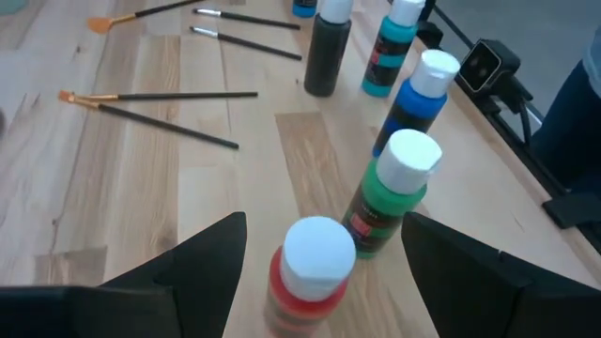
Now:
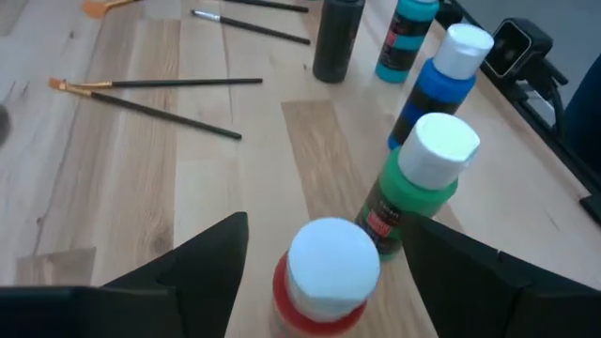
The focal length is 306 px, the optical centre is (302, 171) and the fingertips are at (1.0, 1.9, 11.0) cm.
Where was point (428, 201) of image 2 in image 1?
[402, 204]
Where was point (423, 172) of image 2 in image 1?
[396, 179]
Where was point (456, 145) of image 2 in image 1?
[422, 158]
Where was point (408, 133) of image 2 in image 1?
[383, 147]
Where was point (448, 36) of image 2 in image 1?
[421, 60]
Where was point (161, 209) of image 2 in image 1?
[166, 212]
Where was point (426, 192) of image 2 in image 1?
[400, 196]
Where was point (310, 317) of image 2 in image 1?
[300, 297]
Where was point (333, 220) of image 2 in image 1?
[320, 218]
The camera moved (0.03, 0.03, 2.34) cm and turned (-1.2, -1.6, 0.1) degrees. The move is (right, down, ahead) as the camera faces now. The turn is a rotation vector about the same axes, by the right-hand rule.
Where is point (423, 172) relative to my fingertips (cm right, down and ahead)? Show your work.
In image 1: (396, 179)
Lens distortion: small
Corrected for the turn = (396, 179) rotated by (1.2, 1.6, -0.1) degrees = (405, 172)
Shift in x = 405 - 423 = -18 px
Pixels from centre = 405 - 302 = 103 px
Depth = (focal length * move right - pixels from centre * move ahead) / shift = (306 * 0.03 - 103 * 2.34) / (-18) = (9.18 - 241.02) / (-18) = -231.84 / (-18) = 12.9 cm
Right of the camera = (x - centre x) * depth / focal length = (423 - 302) * 12.9 / 306 = 5.1 cm
Down from the camera = (y - centre y) * depth / focal length = (172 - 171) * 12.9 / 306 = 0.0 cm
Offset = (right, down, depth) - fingertips = (5.1, 0.0, 12.9) - (1.0, 1.9, 11.0) = (4.1, -1.9, 1.9) cm
Between the fingers? no
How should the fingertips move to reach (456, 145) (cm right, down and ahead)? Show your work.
In image 1: (422, 158)
Lens distortion: small
Corrected for the turn = (422, 158) rotated by (1.2, 1.6, -0.1) degrees = (432, 151)
Shift in x = 432 - 456 = -24 px
Pixels from centre = 432 - 302 = 130 px
Depth = (focal length * move right - pixels from centre * move ahead) / shift = (306 * 0.03 - 130 * 2.34) / (-24) = (9.18 - 304.2) / (-24) = -295.02 / (-24) = 12.3 cm
Right of the camera = (x - centre x) * depth / focal length = (456 - 302) * 12.3 / 306 = 6.2 cm
Down from the camera = (y - centre y) * depth / focal length = (145 - 171) * 12.3 / 306 = -1.0 cm
Offset = (right, down, depth) - fingertips = (6.2, -1.0, 12.3) - (1.0, 1.9, 11.0) = (5.2, -2.9, 1.3) cm
Between the fingers? no
